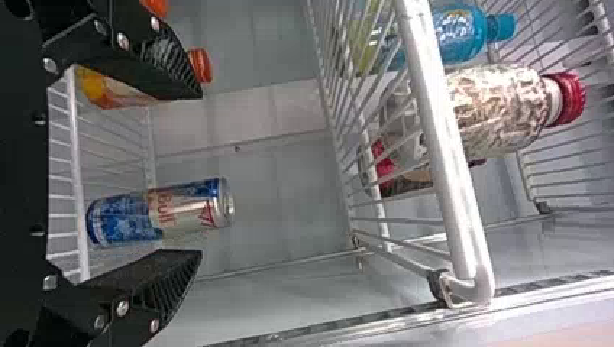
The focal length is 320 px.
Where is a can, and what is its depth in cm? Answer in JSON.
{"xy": [173, 211], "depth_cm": 30.2}
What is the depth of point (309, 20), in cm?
51.9
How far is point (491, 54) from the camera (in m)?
0.502
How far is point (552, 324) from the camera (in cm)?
13.7
